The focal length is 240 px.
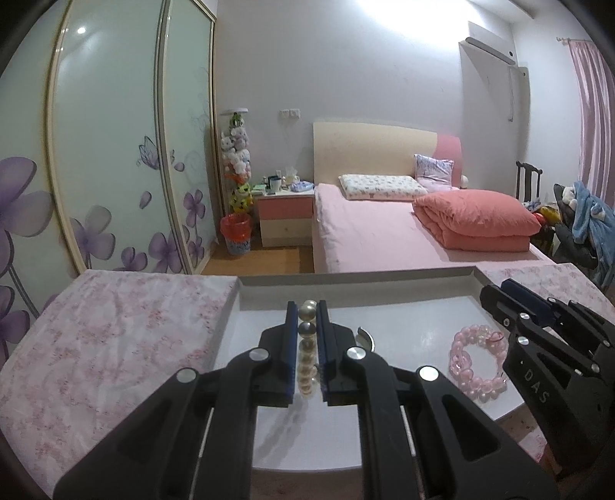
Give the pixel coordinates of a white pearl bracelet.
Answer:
(308, 365)

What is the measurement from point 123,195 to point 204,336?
3.336 feet

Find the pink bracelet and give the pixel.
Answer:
(477, 364)

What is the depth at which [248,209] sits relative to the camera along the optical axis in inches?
75.55

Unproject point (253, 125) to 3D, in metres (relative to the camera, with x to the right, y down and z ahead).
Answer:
(-0.461, -1.079, 1.804)

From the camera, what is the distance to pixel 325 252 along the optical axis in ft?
3.526

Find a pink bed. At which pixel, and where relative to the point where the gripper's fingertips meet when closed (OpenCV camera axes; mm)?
(384, 231), offset (407, -137, 1055)

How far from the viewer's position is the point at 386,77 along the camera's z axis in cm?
159.3

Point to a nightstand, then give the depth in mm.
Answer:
(286, 219), 1843 mm

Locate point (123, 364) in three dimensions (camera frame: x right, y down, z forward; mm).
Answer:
(-195, 121, 173)

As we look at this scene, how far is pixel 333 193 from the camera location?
68.95 inches

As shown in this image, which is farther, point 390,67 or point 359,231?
point 390,67

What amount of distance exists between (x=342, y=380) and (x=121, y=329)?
0.293 metres

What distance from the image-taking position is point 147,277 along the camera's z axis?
32.2cm

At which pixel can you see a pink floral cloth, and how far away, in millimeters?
(115, 339), 201 millimeters

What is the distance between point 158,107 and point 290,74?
1.174m

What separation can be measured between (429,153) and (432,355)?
2155mm

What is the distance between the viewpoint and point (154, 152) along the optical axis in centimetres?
104.2

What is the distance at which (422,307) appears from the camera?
0.255 m

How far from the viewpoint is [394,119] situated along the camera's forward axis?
1.767 m

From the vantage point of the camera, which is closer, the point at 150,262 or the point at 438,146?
the point at 150,262

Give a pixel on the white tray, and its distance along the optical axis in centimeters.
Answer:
(408,323), 23.5 centimeters

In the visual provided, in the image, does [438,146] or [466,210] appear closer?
[466,210]
